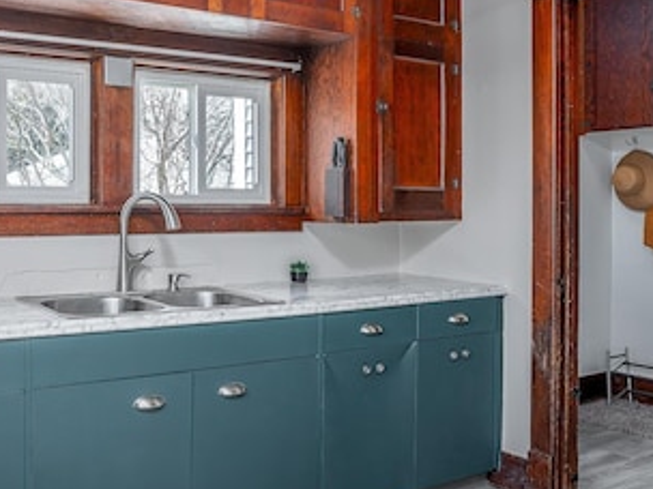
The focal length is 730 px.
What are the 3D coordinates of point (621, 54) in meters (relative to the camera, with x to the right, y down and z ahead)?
(1.75, -1.16, 4.71)

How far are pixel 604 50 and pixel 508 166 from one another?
1.89 meters

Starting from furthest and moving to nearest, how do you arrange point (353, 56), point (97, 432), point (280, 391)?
point (353, 56), point (280, 391), point (97, 432)

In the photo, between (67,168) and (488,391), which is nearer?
(67,168)

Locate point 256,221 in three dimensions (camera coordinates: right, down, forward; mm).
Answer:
(-321, -102, 3274)

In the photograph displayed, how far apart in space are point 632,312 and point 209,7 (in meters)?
3.66

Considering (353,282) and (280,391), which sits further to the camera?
(353,282)

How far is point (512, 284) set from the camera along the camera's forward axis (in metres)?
3.41

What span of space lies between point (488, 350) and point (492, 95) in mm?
1137

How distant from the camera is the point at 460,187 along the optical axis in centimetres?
357

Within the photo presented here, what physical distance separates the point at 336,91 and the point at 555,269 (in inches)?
46.3

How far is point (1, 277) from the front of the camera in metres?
2.58

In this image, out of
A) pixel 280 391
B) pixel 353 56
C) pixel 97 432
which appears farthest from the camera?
pixel 353 56

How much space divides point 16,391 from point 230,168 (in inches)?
60.3

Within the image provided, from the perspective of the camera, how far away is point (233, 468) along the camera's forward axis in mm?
2541

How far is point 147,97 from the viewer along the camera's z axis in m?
3.00

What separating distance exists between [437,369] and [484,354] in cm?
30

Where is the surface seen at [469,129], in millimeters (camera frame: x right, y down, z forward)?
(644, -538, 3530)

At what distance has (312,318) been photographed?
107 inches

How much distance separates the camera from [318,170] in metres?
3.33

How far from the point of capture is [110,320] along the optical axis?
7.28 feet

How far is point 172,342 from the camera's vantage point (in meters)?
2.37

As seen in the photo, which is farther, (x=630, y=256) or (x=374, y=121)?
(x=630, y=256)
